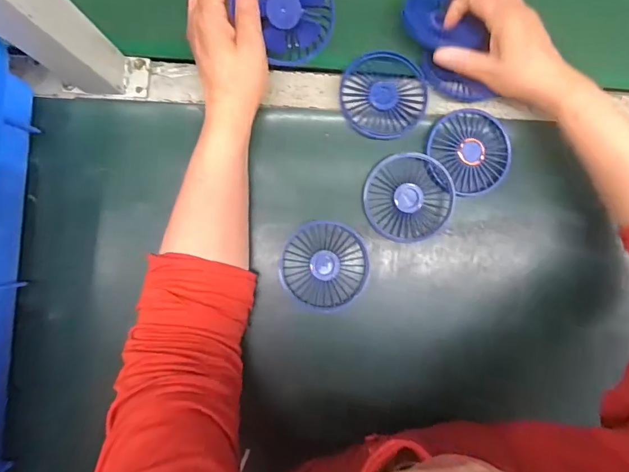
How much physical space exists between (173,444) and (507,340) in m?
0.33

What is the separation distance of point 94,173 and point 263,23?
0.23 meters

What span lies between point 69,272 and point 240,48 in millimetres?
274

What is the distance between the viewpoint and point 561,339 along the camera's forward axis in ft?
1.32

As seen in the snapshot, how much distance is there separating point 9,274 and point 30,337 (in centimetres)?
6.7

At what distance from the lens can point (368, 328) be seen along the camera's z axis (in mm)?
449

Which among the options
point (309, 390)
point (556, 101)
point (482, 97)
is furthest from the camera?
point (309, 390)

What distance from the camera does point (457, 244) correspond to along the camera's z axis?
0.41 meters

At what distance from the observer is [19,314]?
0.41 metres

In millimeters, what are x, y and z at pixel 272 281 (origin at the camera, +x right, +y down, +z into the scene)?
(-41, 46, 422)

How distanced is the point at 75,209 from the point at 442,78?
392mm

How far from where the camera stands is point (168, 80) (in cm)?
40.9

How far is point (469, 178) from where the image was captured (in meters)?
0.40

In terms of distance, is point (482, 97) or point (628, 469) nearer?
point (628, 469)

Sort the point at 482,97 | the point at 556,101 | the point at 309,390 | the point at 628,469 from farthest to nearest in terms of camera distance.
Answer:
the point at 309,390, the point at 482,97, the point at 556,101, the point at 628,469

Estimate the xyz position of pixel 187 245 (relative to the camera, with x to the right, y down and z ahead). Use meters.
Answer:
(-0.107, 0.007, 0.355)

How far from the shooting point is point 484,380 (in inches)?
16.68

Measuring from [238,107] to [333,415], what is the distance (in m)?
0.33

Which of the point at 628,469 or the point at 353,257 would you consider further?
the point at 353,257

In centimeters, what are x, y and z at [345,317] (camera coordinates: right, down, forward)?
(3.5, 8.9, 44.3)

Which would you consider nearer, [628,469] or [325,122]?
[628,469]

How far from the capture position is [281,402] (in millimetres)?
431

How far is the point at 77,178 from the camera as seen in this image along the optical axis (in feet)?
1.38
